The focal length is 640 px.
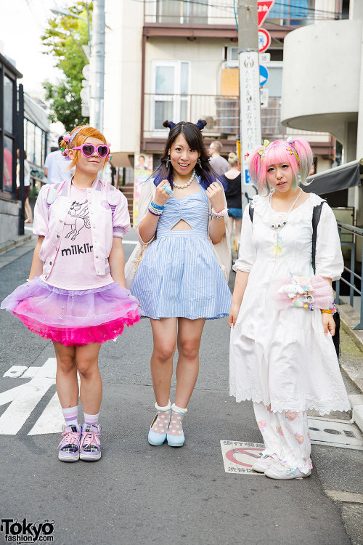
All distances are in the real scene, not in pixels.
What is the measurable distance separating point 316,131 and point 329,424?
36.3ft

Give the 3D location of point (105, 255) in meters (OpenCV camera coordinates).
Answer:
(-0.43, -0.10, 3.60)

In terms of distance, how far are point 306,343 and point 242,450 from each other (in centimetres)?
89

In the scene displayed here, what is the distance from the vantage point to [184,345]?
155 inches

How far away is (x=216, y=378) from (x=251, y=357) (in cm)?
194

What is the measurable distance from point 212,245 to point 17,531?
2046mm

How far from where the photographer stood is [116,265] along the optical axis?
147 inches

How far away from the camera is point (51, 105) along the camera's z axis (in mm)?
35000

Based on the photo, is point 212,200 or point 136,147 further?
point 136,147

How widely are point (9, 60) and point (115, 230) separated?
10132 mm

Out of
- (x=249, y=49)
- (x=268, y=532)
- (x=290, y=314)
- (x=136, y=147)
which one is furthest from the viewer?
(x=136, y=147)

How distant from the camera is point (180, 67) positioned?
77.5 ft

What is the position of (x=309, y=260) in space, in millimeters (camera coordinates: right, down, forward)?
(714, -67, 3555)

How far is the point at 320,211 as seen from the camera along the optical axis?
11.5ft

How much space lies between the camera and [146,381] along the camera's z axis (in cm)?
527

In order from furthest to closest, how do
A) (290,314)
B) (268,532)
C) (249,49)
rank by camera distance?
1. (249,49)
2. (290,314)
3. (268,532)

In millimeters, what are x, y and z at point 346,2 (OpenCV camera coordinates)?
(5853, -9557, 22594)

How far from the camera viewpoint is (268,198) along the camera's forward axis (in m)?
3.72

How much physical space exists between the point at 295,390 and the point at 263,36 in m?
10.7

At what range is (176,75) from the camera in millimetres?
23609

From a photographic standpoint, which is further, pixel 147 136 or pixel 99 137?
pixel 147 136

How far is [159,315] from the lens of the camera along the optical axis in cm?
382

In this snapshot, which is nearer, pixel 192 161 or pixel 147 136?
pixel 192 161
